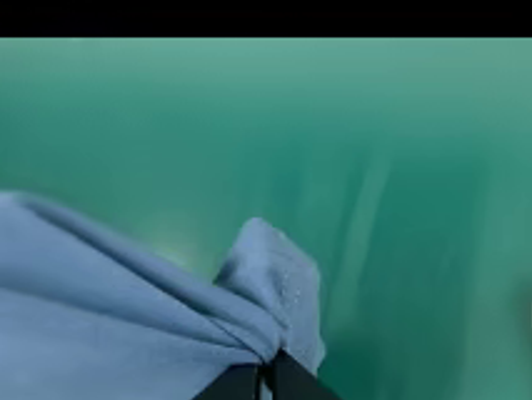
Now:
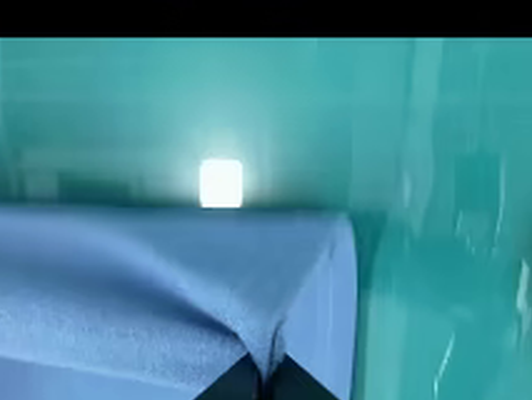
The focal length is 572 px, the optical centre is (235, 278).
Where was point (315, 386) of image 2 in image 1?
on the gripper
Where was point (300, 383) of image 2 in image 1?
on the gripper
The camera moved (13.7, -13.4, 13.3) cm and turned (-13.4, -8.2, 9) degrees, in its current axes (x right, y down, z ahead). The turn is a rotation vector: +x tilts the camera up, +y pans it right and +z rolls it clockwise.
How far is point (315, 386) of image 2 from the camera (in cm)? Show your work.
In image 1: it moves with the camera, so can't triangulate
Depth by eye ≈ 13.8 cm
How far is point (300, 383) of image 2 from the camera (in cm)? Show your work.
In image 1: it moves with the camera, so can't triangulate
Depth by eye ≈ 14.0 cm
